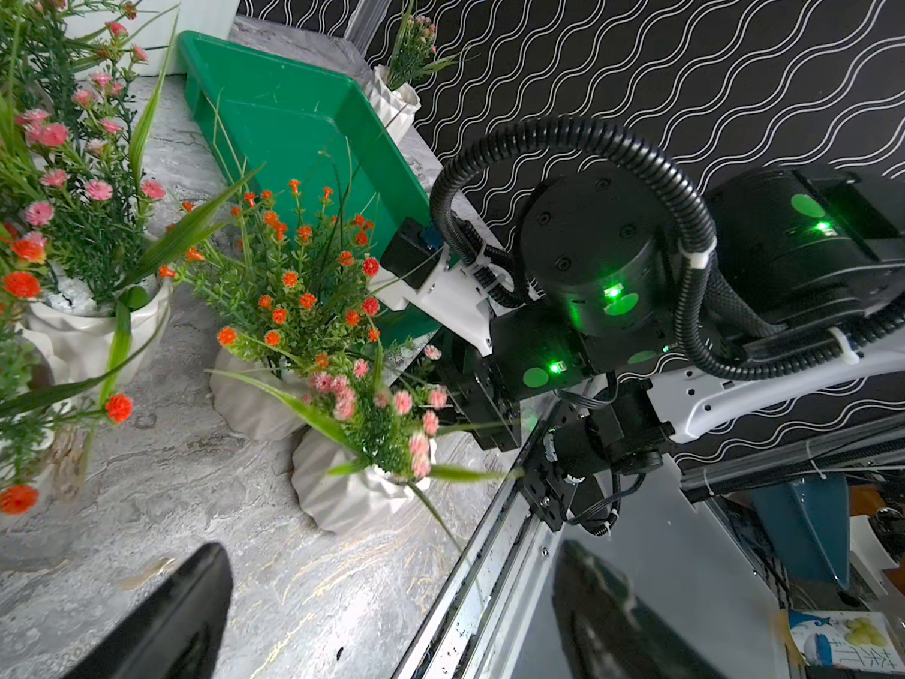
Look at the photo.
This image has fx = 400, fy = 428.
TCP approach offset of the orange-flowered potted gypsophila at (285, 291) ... 6.0 inches
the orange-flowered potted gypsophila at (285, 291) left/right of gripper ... Left
